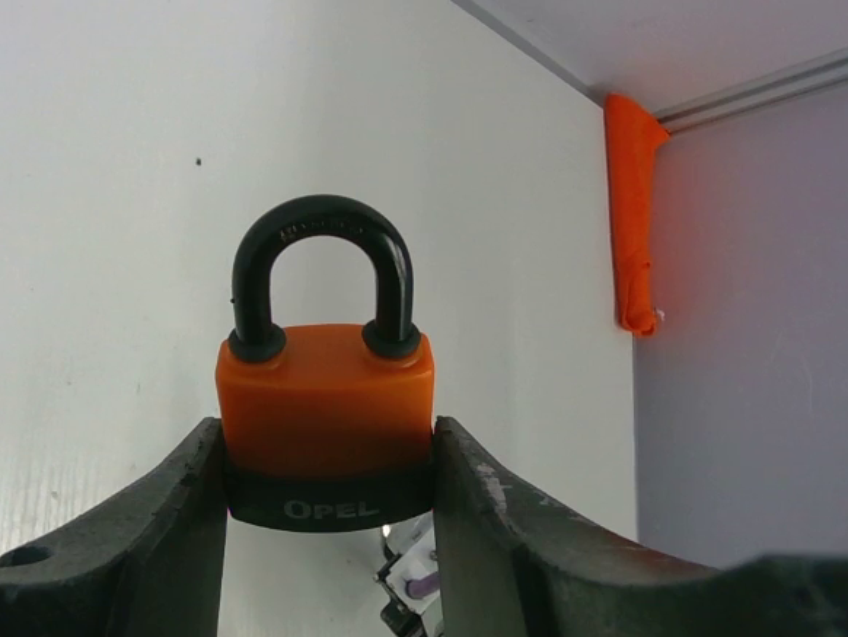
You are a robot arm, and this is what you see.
The physical width of the orange padlock comes out to 1.7 inches.
